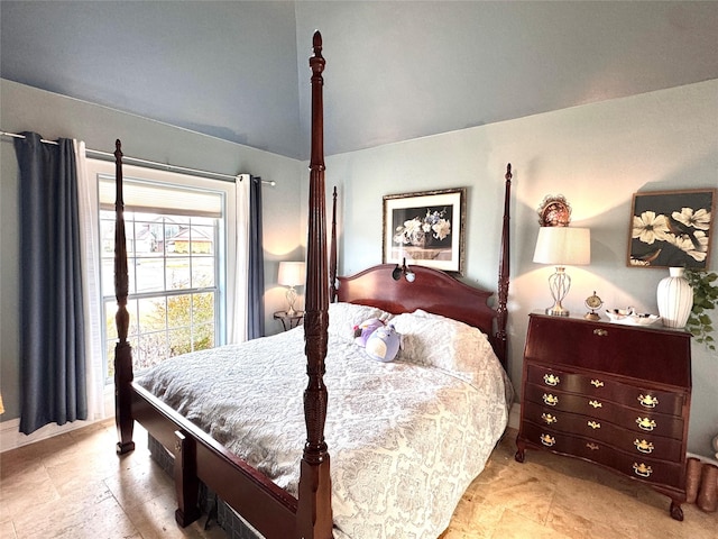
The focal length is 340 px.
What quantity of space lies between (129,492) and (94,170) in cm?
234

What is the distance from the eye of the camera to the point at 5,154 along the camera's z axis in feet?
7.71

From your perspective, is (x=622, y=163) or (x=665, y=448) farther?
(x=622, y=163)

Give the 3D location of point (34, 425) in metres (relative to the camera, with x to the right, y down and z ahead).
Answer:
(-2.34, 1.12, 2.46)

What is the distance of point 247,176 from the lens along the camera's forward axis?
3.62 metres

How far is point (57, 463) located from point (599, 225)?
4.10 m

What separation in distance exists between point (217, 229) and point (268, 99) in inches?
55.7

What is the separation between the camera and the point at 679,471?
1.86 meters

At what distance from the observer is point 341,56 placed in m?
2.84

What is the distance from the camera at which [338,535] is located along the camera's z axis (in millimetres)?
1211

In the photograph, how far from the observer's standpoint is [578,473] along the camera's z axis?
2277 mm

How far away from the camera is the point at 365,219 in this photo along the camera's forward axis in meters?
3.73

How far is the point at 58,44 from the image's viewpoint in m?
2.26

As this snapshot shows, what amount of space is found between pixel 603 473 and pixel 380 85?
3.33 metres

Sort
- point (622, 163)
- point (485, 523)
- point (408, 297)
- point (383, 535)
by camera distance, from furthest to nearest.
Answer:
point (408, 297), point (622, 163), point (485, 523), point (383, 535)

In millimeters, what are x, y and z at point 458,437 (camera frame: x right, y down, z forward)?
(527, 891, 1812)

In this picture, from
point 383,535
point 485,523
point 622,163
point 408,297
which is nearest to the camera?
point 383,535

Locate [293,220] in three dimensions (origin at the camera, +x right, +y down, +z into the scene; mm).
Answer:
(-820, -609, 4262)

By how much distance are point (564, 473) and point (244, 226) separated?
3.44 metres

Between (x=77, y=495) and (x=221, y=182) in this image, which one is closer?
(x=77, y=495)

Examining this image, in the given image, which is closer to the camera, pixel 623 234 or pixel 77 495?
pixel 77 495

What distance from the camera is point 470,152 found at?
3.01 m

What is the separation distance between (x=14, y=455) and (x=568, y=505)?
3632 mm
